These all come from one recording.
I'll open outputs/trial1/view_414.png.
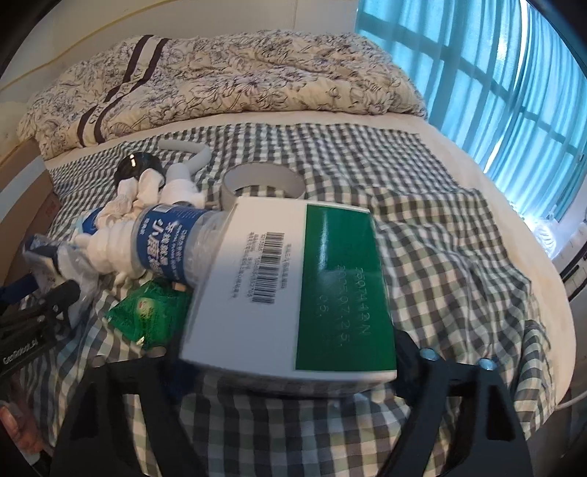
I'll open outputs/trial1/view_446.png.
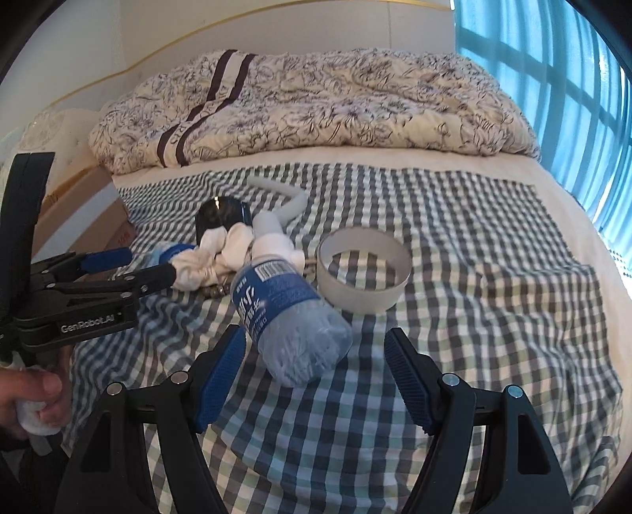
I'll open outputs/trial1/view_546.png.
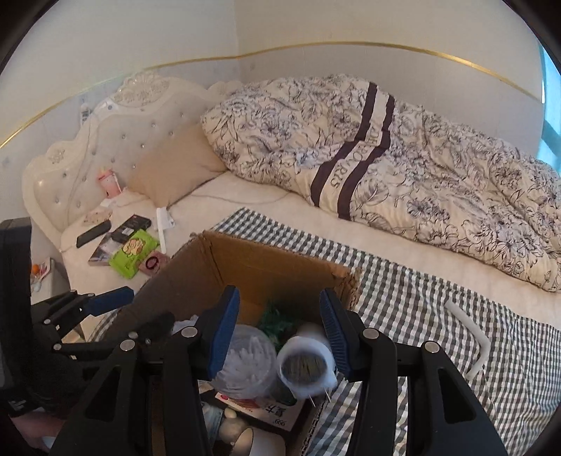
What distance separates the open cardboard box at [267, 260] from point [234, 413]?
0.209 m
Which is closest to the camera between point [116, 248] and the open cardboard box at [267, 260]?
the open cardboard box at [267, 260]
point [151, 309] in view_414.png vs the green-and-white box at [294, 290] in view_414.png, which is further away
point [151, 309] in view_414.png
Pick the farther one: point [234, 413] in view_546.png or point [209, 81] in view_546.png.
point [209, 81] in view_546.png
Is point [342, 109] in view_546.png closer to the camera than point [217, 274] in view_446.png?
no
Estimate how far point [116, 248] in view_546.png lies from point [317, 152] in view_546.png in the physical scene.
0.666 m
